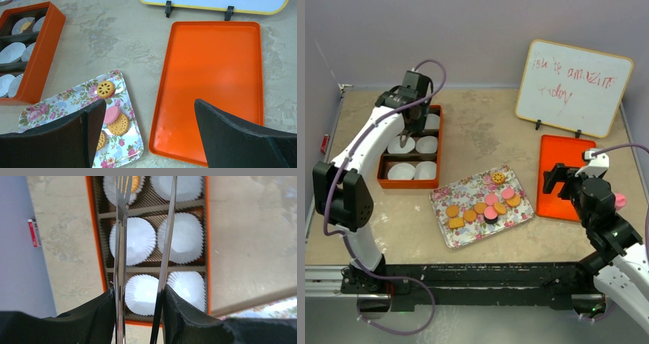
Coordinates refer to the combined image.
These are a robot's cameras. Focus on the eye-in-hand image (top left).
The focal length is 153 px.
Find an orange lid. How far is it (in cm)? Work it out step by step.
Location: (214, 80)
Endpoints: (160, 80), (263, 100)
Size in the image = √((263 − 160)² + (100 − 80)²) = 105 px
True size ≈ 20.7 cm
Depth = focal length × true size / size in the image = 153 × 20.7 / 105 = 30.2 cm
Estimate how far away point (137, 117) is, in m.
0.338
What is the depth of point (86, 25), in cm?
48.0
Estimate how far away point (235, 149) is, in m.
0.078
